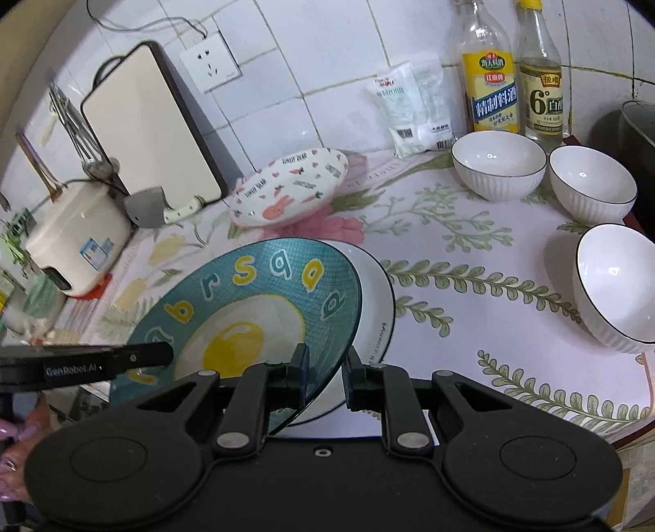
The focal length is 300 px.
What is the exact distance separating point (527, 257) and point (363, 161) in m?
0.308

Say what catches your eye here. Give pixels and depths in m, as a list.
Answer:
- white plate (374,311): 0.249 m
- white packet (413,109): 0.372 m

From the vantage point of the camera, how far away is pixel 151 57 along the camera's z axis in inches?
13.78

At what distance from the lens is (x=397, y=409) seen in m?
0.070

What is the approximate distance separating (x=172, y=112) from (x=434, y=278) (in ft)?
1.646

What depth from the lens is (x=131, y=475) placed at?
40 millimetres

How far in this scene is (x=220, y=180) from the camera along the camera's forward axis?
530 mm

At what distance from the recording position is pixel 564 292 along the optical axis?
0.219 meters

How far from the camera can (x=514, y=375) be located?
0.200m

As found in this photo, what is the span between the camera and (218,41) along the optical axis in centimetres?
34.8

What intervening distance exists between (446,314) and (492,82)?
0.317 m

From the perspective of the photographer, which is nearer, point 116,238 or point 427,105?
point 427,105

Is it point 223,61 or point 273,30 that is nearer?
point 273,30

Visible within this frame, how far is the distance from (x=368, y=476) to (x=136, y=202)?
0.741 meters

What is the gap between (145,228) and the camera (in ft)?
2.093

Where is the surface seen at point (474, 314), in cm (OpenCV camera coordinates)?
(13.5, 2.7, 24.5)

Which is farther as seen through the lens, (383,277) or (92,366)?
(383,277)

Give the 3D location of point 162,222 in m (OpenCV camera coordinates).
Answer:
(-0.356, -0.137, 0.605)
